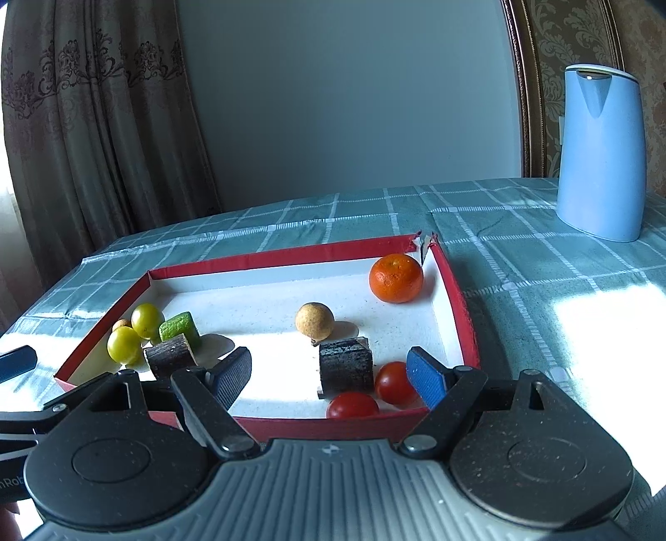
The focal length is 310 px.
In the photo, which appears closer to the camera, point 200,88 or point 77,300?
point 77,300

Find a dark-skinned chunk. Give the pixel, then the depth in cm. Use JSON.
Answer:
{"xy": [170, 360], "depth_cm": 19.2}

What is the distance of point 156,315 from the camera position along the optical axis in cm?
25.2

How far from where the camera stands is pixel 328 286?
0.953 ft

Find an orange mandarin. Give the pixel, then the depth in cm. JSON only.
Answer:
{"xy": [395, 278], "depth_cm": 23.7}

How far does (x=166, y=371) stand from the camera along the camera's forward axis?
0.19 metres

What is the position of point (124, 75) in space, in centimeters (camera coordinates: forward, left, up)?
(72.0, 69.9, 69.1)

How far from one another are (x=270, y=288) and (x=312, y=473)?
0.27 m

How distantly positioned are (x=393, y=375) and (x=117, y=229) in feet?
3.31

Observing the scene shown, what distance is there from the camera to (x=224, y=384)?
0.335 ft

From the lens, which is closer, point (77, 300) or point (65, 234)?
point (77, 300)

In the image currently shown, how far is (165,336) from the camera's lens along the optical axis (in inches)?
8.54

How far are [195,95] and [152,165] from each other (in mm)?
367

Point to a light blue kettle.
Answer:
[601, 153]

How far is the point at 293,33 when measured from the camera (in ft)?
2.78

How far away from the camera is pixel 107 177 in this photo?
0.78 metres

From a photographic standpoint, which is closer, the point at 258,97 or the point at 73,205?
the point at 73,205

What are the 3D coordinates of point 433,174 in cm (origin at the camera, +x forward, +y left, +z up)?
(97.3, -34.9, 34.8)

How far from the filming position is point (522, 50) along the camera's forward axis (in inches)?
22.33

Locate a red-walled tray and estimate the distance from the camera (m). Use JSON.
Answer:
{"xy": [333, 428], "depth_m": 0.135}

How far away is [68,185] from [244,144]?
0.70 meters
